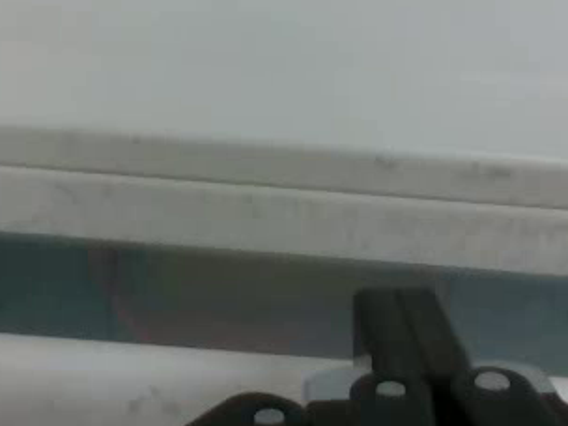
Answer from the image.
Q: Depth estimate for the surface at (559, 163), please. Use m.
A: 0.235
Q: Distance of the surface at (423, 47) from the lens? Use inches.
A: 9.6
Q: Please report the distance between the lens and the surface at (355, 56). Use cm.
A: 24.2
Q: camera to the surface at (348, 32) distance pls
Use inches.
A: 9.6
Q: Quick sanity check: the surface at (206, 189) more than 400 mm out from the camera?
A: No
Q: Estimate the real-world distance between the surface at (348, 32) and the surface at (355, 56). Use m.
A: 0.007
